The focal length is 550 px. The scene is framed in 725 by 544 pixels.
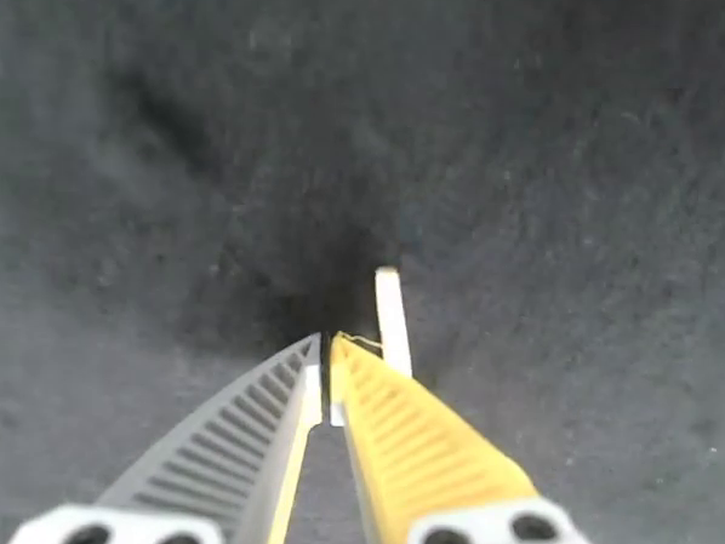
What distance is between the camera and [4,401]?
125 mm

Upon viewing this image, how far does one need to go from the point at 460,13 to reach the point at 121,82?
0.214ft

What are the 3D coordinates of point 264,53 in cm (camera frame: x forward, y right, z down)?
(10.4, -1.8, -4.1)

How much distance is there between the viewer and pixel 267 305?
0.423 feet

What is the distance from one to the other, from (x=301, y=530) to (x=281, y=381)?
0.242ft

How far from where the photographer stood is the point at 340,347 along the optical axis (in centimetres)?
12.9

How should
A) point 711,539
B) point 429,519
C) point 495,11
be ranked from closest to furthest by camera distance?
point 429,519 < point 495,11 < point 711,539

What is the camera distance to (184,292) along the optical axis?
0.122 meters

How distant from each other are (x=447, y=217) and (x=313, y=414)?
2.10 inches

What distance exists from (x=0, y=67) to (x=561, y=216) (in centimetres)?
11.9

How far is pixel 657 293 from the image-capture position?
0.152 meters

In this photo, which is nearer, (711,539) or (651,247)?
(651,247)

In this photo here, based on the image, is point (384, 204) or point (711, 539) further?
point (711, 539)

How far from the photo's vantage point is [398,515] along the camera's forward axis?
81 millimetres

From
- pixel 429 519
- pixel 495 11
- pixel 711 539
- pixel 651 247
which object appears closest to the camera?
pixel 429 519

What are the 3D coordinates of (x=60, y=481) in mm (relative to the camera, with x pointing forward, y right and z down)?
(139, -76, 53)

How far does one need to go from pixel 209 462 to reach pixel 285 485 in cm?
1.8

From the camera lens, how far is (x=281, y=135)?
0.363 ft

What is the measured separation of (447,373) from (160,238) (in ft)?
0.267

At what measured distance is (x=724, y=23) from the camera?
11.8cm

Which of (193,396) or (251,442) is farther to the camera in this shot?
(193,396)

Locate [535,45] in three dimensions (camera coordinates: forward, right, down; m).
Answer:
(0.113, 0.035, -0.046)

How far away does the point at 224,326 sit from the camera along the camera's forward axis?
0.129m
